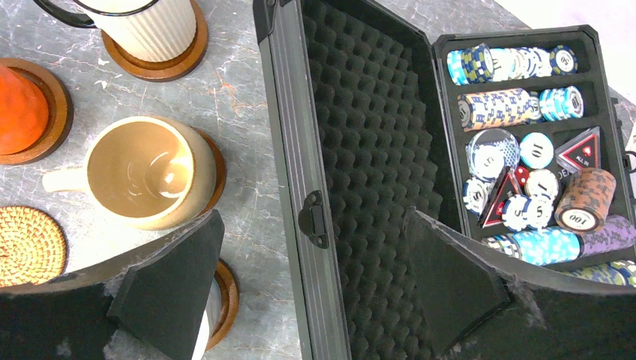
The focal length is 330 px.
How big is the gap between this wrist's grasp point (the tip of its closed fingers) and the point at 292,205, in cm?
5.4

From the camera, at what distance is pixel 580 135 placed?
1.225 ft

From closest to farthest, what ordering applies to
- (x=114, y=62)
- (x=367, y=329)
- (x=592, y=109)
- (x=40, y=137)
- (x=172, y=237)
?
(x=172, y=237)
(x=367, y=329)
(x=40, y=137)
(x=114, y=62)
(x=592, y=109)

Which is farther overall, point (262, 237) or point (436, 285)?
point (262, 237)

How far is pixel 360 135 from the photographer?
26.9cm

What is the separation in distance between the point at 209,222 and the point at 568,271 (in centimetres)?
39.9

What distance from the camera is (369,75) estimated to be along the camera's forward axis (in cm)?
29.2

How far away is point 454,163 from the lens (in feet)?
1.122

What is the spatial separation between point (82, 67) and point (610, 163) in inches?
23.68

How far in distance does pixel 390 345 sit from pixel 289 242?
0.122m

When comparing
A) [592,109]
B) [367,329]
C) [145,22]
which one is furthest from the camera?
[592,109]

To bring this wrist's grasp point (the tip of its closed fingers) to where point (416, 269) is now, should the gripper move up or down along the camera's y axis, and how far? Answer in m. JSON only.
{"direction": "down", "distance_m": 0.020}

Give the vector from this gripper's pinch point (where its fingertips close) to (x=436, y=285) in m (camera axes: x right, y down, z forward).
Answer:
(0.043, 0.019, -0.039)

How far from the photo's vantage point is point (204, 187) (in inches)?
11.25

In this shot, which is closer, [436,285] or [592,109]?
[436,285]

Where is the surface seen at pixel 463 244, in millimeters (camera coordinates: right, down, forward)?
(46, 20, 100)

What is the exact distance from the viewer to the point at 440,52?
35.0 centimetres

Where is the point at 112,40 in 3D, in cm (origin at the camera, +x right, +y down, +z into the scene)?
(-21.8, -15.1, 34.3)

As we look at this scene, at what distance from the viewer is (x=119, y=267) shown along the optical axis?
82 millimetres

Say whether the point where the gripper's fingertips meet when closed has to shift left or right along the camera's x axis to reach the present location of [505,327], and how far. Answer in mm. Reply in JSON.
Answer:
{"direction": "right", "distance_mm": 44}

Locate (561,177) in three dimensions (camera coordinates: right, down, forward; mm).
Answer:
(275, -4, 360)

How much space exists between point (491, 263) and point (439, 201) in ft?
0.869

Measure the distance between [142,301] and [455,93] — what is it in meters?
0.354

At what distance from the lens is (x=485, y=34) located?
0.358 m

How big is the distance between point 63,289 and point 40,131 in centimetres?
35.3

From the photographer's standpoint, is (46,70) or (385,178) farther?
(46,70)

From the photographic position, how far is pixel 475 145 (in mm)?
347
